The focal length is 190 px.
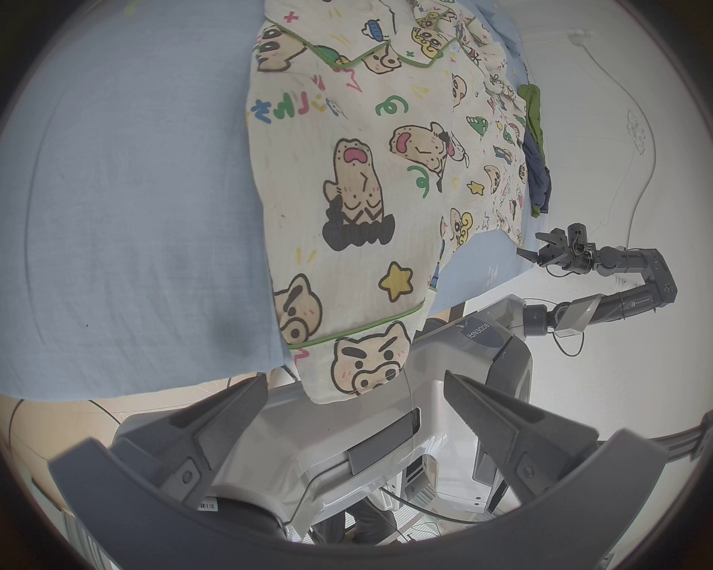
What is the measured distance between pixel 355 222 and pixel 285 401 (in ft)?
0.410

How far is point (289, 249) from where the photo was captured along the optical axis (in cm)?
9.6

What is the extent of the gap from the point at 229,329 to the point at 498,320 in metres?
0.471

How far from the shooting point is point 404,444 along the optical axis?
163mm

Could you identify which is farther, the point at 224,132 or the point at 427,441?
the point at 427,441

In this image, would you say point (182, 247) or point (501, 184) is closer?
point (182, 247)

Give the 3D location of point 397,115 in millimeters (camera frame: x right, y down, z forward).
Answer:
(30, -121, 109)

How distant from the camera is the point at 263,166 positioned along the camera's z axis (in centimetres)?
8.0

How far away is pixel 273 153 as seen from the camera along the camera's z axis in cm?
8.0

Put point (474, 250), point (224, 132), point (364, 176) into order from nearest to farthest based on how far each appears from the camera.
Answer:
1. point (224, 132)
2. point (364, 176)
3. point (474, 250)

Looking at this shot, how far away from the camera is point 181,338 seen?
0.074m

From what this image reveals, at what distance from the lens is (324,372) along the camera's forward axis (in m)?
0.107

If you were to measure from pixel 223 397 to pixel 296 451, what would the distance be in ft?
0.267

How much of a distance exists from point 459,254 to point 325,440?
0.732 ft

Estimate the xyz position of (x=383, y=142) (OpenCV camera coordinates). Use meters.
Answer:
(0.018, -0.095, 0.110)

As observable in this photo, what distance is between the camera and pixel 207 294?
3.11 inches

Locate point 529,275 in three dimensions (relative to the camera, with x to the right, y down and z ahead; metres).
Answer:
(0.866, -0.048, 0.763)

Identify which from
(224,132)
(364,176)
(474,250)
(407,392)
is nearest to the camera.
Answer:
(224,132)

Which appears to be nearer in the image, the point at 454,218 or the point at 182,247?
the point at 182,247

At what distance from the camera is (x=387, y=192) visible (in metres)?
0.109

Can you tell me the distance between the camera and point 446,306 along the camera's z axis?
21.4cm

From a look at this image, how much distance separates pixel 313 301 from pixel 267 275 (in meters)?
0.028
